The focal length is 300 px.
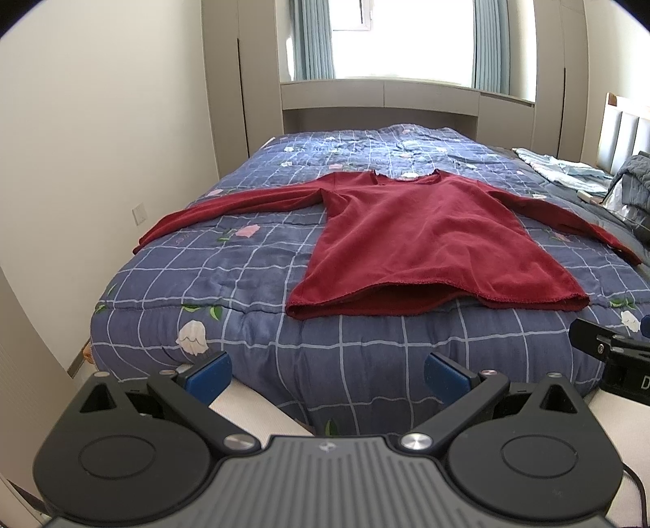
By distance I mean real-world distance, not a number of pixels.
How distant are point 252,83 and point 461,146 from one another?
152.0cm

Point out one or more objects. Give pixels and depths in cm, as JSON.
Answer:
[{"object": "dark red long-sleeved shirt", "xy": [423, 240], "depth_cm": 44.1}, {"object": "blue checked quilt", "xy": [228, 284], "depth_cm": 38.0}, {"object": "wall", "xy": [102, 142], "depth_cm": 96.7}]

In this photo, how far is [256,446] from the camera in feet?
0.194

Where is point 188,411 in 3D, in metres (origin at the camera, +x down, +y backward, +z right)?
(0.035, -0.069, -0.038)

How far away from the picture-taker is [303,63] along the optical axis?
6.509 feet

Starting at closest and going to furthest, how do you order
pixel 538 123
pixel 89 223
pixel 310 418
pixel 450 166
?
pixel 310 418 → pixel 450 166 → pixel 89 223 → pixel 538 123

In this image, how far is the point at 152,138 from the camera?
1325mm

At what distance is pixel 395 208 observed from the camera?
0.537m

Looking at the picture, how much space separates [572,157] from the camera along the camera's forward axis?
1.707 meters

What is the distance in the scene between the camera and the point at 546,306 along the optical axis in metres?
0.298

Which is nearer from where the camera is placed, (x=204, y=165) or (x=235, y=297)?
(x=235, y=297)

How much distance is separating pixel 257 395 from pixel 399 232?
1.094 ft

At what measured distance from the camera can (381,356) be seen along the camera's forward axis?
0.283m

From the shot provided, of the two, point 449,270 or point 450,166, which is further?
point 450,166

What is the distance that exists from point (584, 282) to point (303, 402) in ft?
1.427

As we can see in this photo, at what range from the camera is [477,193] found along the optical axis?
22.50 inches

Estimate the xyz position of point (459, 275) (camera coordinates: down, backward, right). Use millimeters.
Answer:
(-6, -313, 144)

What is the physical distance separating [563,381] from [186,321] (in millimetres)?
355
